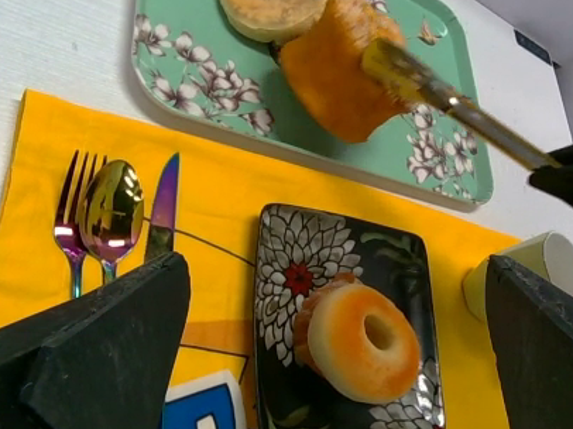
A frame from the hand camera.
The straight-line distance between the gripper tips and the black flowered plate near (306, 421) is 30.4 cm.
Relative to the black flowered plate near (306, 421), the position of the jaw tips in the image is higher.
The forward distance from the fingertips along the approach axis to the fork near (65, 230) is 12.9 cm.
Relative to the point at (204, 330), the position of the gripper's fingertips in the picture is higher.
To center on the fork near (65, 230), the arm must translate left.
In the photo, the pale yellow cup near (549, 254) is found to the right of the gripper.
